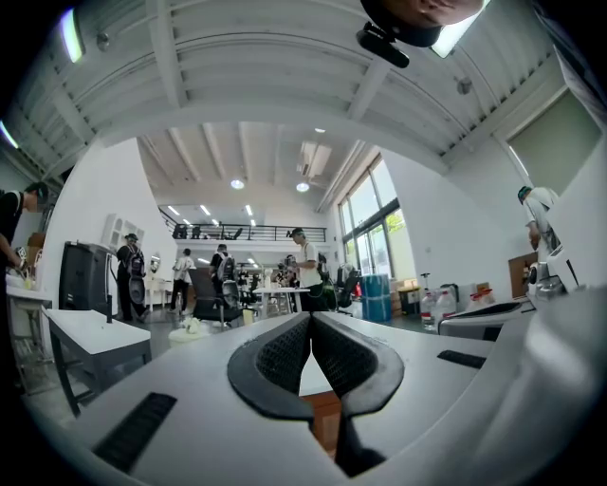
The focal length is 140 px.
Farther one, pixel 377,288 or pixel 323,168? It's pixel 323,168.
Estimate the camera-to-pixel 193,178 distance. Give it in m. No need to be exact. Estimated at 5.4 m.
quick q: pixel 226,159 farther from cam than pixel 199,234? No.
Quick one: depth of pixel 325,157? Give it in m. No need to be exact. It's 4.5 m away.
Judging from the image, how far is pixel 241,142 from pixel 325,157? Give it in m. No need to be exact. I get 3.0 m.
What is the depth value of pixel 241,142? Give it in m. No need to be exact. About 4.2 m.
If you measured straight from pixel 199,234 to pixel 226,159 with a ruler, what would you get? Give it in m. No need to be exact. Just about 3.6 m.
